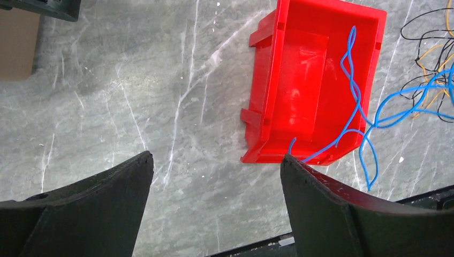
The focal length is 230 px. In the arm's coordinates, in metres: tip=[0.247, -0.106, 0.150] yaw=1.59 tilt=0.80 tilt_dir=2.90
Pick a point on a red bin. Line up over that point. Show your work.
Red bin: pixel (301, 104)
Going straight down, the gripper lands at: (192, 130)
Offset right in the image ≈ 0.146 m
Offset up in the image ≈ 0.033 m
Image right, in the arm's axes = (cos(yaw), sin(yaw)) = (cos(1.59), sin(1.59)) = (-0.019, 1.000)
Image up, in the arm's axes = (-sin(yaw), cos(yaw)) = (-1.000, -0.019)
Move = offset right * image right + offset up * image up = 0.146 * (-0.019, 1.000) + 0.033 * (-1.000, -0.019) = (-0.036, 0.145) m
Goal = tip + move = (0.247, -0.106) + (-0.036, 0.145) = (0.211, 0.039) m
Length of the move = sqrt((-0.036)^2 + 0.145^2) = 0.149 m
Lined up already (within 0.02 m)? 0.149 >= 0.02, so no
